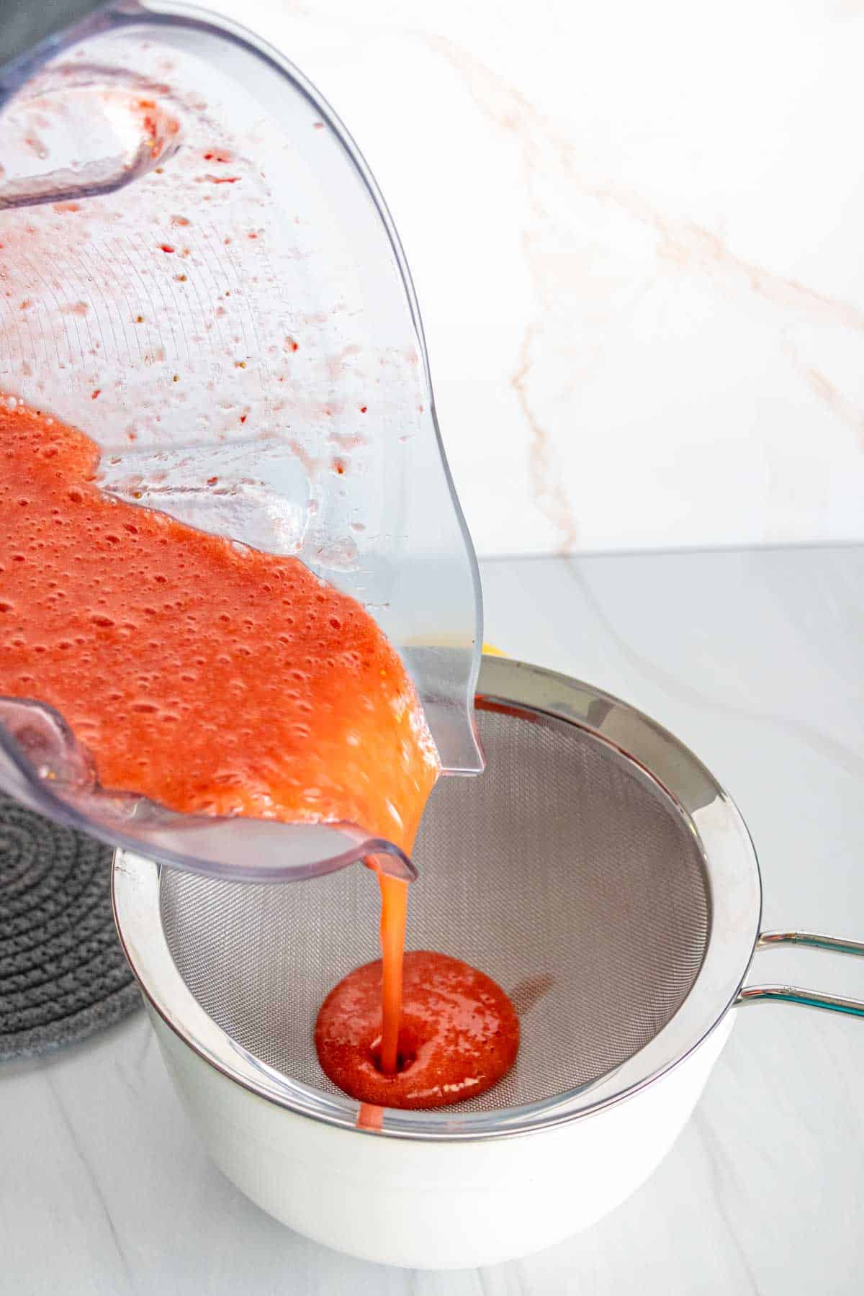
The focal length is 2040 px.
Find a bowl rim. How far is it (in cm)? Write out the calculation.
Pixel: (562, 1107)
Opposite edges: (184, 1040), (749, 848)
Size in the image = √((749 − 184)² + (1040 − 848)²) = 597 px
Actual size ≈ 17.1 cm
Depth = focal length × actual size / size in the image = 2040 × 17.1 / 597 = 58.4 cm
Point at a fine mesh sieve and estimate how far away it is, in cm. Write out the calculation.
Pixel: (489, 905)
Opposite edges: (179, 971), (703, 870)
Size in the image = √((703 − 179)² + (971 − 870)²) = 534 px
Actual size ≈ 17.9 cm
Depth = focal length × actual size / size in the image = 2040 × 17.9 / 534 = 68.4 cm
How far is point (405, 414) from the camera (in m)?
0.60
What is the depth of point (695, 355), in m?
0.86
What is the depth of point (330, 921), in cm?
69.9
